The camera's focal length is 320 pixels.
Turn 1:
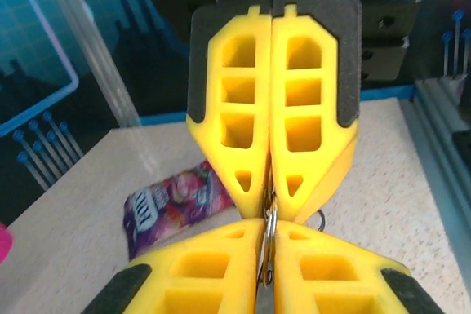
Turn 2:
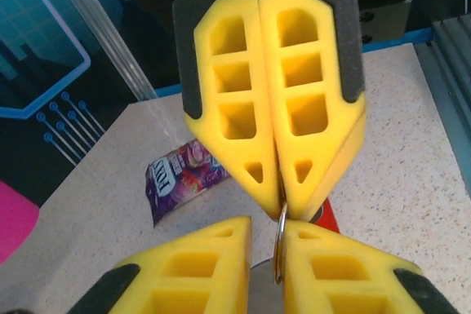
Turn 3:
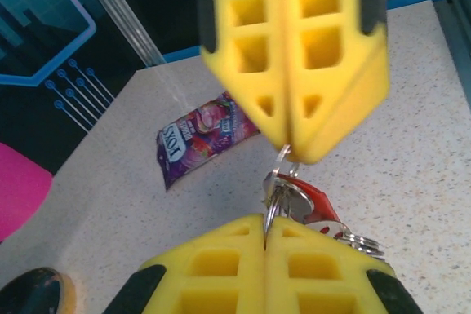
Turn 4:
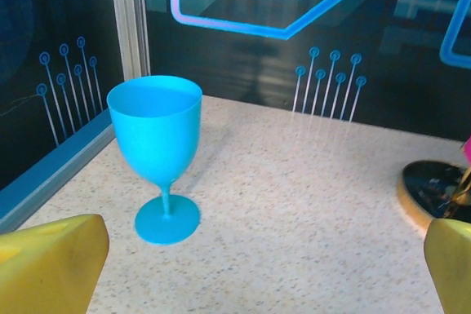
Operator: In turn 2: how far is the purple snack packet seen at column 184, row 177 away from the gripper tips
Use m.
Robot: Around 0.400 meters, I'd say.
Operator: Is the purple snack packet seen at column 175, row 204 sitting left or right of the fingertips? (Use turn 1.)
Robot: left
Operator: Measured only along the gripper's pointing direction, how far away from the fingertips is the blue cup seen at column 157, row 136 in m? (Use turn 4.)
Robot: 0.160 meters along the approach axis.
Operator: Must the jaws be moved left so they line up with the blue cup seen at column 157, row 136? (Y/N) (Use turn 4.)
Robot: Y
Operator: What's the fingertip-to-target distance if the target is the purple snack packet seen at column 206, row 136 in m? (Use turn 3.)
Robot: roughly 0.389 meters
